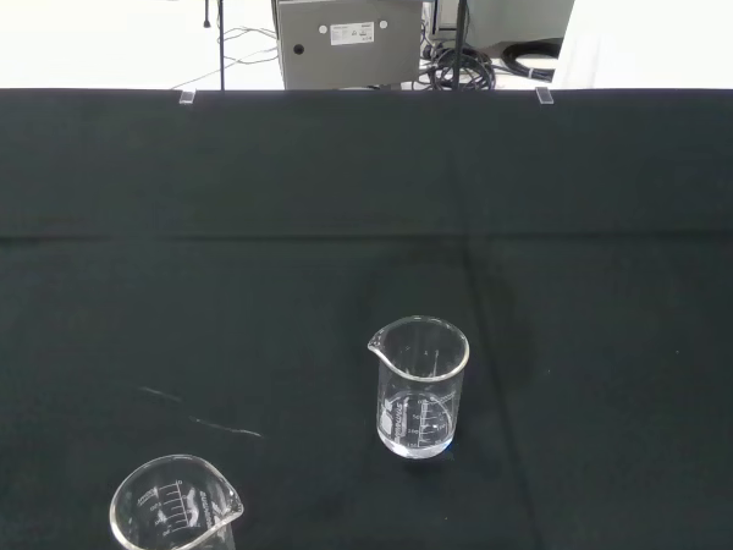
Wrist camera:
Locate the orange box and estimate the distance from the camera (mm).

There isn't an orange box in this view.

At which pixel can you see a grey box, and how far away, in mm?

(343, 29), 2226 millimetres

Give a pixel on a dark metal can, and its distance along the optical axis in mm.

I don't see the dark metal can anywhere in the frame.

